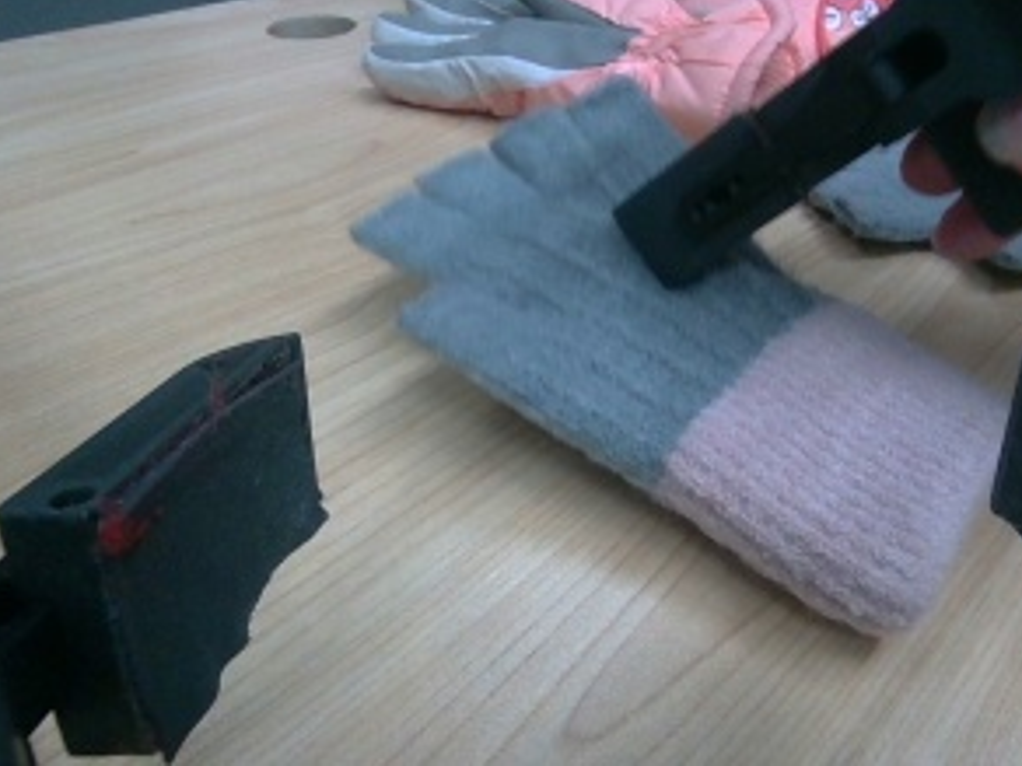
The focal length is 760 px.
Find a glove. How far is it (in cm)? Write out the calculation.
Pixel: (729, 389)
Edge pixels: (463, 157), (943, 576)
Apparent span = sqrt((943 - 463)^2 + (576 - 157)^2) = 637 px
Actual span: about 14.1 cm
Depth = focal length * actual span / apparent span = 760 * 14.1 / 637 = 16.8 cm
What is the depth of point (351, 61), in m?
0.39
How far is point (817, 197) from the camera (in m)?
0.26
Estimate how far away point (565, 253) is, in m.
0.18
